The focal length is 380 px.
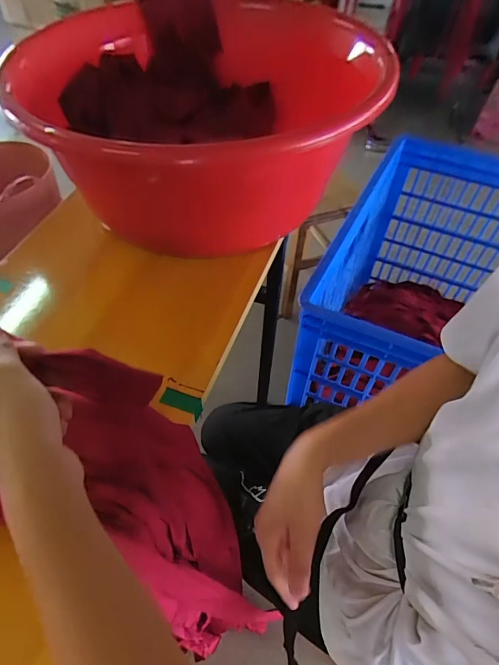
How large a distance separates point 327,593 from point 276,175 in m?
0.511

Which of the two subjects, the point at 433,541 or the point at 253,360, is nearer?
the point at 433,541

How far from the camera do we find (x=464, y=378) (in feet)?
1.275

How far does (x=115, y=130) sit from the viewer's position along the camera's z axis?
0.778 m

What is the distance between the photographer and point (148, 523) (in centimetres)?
32.3

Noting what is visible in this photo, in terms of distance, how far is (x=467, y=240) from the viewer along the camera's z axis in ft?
4.156

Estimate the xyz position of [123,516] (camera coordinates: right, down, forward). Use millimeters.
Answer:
(-116, 170, 316)

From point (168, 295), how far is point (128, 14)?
0.439 meters

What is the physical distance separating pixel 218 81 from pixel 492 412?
94.7 centimetres

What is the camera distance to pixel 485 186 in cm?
117.4

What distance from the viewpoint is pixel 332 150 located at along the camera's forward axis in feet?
1.765

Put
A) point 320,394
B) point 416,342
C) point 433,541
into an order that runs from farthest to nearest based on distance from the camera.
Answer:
point 320,394, point 416,342, point 433,541

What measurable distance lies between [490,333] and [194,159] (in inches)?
13.33

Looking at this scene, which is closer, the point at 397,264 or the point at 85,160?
the point at 85,160

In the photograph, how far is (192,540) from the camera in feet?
1.290

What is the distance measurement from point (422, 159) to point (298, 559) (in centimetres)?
120.2

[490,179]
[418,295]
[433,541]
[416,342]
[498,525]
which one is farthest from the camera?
[418,295]

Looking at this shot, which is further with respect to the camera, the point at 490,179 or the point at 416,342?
the point at 490,179

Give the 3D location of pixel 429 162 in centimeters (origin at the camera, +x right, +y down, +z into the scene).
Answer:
(49.3, -43.5, 122.8)

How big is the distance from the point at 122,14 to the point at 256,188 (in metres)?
0.469

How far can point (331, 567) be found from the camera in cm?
42.7

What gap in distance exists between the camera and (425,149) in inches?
49.80

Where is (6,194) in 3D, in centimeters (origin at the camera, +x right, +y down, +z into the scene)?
(-80.2, -42.5, 135.9)
